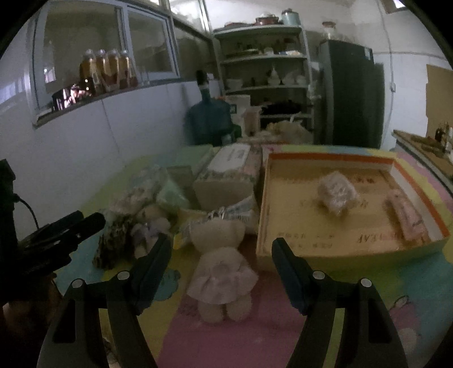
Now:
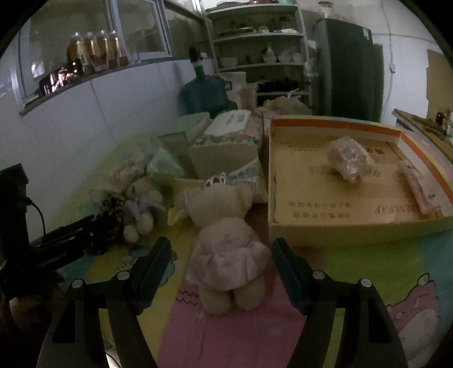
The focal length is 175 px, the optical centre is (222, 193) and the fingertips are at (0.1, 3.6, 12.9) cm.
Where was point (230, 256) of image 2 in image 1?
[224, 278]
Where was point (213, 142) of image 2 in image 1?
[214, 178]
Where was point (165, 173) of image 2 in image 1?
[172, 204]
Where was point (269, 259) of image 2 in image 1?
[256, 282]
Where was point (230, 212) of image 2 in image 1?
[226, 242]
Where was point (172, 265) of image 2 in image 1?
[175, 283]
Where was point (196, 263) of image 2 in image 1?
[196, 282]
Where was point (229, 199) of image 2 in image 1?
[225, 232]
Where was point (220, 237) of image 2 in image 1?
[217, 263]
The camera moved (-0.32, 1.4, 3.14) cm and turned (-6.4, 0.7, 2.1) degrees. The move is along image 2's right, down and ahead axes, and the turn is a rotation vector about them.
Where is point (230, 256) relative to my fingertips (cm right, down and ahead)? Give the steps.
Same point in image 1: (224, 278)
Lens distortion: small
With the camera's turn undone = (224, 278) rotated by (6.4, -0.7, -2.1) degrees = (224, 255)
Shift in x = 224 - 230 = -6 px, too small to triangulate
Depth ~ 11.4 cm
Right of the camera ~ 0.5 cm
Down from the camera ~ 4.3 cm
From the fingertips = (right, down, depth) - fingertips = (0.5, 4.3, 11.4) - (0.1, 3.6, 12.9) = (0.4, 0.7, -1.5) cm
If I closed now, would that point be between the fingertips? yes
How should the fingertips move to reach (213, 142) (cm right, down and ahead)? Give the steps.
Same point in image 1: (214, 178)
Lens distortion: too large to triangulate
Depth ~ 19.5 cm
Right of the camera ~ -1.1 cm
Down from the camera ~ -5.9 cm
From the fingertips = (right, down, depth) - fingertips = (-1.1, -5.9, 19.5) - (0.1, 3.6, 12.9) = (-1.2, -9.5, 6.6) cm
If I closed now, would that point be between the fingertips? no
